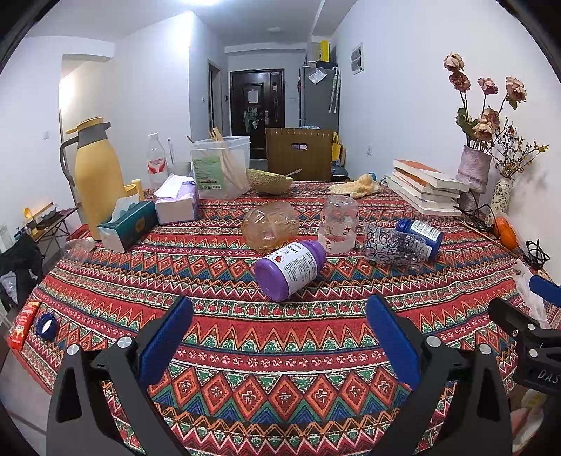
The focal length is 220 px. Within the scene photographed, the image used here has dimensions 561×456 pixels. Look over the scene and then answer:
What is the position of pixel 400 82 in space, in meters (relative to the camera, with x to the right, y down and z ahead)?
(0.859, -1.074, 1.043)

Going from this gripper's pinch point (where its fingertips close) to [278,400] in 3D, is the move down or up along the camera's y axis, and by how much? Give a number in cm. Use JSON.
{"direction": "down", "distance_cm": 12.9}

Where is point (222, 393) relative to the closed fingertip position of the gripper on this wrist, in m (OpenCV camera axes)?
(-0.057, 0.127, 0.043)

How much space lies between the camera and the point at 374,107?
155.0 cm

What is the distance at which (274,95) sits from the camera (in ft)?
12.936

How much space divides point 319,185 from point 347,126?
7.156ft

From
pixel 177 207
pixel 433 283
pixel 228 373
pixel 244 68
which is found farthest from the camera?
pixel 244 68

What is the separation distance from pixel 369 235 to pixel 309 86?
299.4 cm

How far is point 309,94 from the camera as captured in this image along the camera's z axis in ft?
8.307

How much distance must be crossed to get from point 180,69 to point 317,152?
2.257 meters

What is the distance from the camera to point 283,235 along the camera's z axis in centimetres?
37.2

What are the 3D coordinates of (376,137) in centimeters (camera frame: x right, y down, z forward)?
(87.3, -88.1, 164.5)

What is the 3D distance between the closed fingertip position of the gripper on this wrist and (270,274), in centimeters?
13.8

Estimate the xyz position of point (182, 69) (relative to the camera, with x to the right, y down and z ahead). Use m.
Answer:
(-1.186, -2.064, 1.888)

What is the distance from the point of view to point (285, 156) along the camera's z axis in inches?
46.37

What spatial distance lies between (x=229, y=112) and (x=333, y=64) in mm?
2541

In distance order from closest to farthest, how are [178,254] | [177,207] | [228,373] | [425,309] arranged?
1. [228,373]
2. [425,309]
3. [178,254]
4. [177,207]

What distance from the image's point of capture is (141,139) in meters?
2.278

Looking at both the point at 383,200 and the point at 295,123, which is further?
the point at 295,123

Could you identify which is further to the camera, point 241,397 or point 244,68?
point 244,68

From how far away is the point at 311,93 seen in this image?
2516mm

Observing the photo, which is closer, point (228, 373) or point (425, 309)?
point (228, 373)

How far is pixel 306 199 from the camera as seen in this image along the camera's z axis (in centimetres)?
61.4

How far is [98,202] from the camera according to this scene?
1.260 feet

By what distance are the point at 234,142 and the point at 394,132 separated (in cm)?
134.8

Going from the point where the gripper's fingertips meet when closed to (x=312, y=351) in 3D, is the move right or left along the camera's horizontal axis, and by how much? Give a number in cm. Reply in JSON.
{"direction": "right", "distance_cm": 3.9}

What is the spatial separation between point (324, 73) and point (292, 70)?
1.846 metres
